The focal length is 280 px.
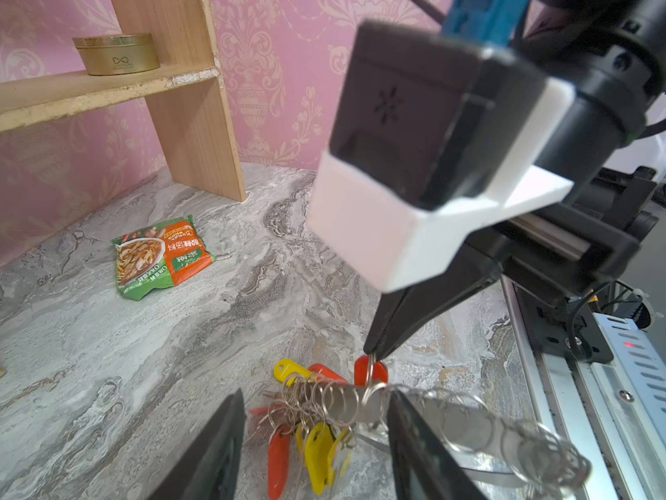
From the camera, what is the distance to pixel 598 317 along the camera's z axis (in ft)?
1.136

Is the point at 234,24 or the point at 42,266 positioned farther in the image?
the point at 234,24

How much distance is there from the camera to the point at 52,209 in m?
0.471

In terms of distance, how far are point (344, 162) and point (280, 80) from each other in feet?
2.172

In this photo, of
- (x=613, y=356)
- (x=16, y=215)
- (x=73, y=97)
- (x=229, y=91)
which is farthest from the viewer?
(x=229, y=91)

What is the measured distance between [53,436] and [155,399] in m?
0.084

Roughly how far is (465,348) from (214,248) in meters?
0.364

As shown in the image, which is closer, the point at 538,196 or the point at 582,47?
the point at 538,196

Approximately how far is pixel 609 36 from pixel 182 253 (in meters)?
0.445

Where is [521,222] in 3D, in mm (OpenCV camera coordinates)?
(72, -10, 113)

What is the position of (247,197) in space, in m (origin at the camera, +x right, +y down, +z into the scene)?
(-0.171, -0.098, 0.549)

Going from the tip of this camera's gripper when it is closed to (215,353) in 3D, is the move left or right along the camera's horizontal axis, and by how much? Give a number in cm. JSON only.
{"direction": "left", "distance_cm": 12.2}

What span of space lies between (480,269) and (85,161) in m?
0.689

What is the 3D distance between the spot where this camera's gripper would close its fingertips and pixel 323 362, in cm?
21.1

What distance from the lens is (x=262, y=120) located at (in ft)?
2.226

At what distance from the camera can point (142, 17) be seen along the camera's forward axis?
0.406 meters

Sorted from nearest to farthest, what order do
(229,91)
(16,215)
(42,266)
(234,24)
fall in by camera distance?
(42,266), (16,215), (234,24), (229,91)

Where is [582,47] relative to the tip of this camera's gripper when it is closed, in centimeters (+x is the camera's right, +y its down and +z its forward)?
(10.1, -12.1, 1.7)

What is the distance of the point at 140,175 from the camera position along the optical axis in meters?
0.631

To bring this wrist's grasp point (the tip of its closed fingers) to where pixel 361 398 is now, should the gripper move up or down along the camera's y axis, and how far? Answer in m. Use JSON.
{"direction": "down", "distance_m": 0.019}

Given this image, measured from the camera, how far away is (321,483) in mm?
179

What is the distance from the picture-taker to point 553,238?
0.107m

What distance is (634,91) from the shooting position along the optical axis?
10.9 cm

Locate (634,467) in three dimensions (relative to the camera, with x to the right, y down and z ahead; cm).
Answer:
(23.6, 16.0, 23.9)

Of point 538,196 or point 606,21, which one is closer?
point 538,196

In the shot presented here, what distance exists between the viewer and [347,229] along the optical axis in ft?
0.215

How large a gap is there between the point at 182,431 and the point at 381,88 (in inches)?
11.74
